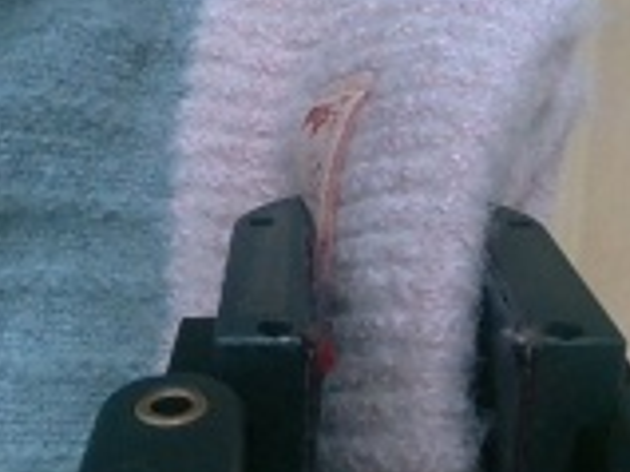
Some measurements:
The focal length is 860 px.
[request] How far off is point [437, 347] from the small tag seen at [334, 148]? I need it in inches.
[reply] 1.1
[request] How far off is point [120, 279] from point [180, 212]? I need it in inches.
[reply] 0.5
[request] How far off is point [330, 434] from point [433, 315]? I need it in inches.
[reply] 0.6
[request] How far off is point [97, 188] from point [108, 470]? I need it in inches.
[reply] 2.7
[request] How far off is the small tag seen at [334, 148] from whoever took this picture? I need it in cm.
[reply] 10.1
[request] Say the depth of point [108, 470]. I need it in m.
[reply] 0.060
